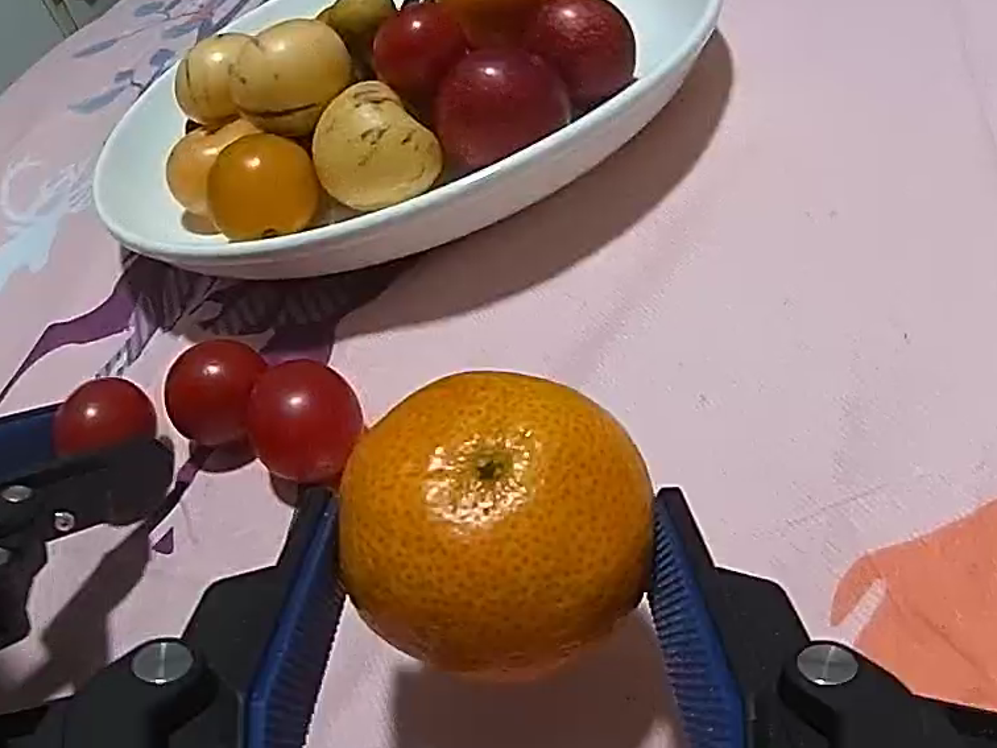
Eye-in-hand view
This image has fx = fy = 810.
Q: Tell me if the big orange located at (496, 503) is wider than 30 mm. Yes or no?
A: yes
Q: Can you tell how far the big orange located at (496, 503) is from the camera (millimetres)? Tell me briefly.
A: The distance between the lens and the big orange located at (496, 503) is 103 mm.
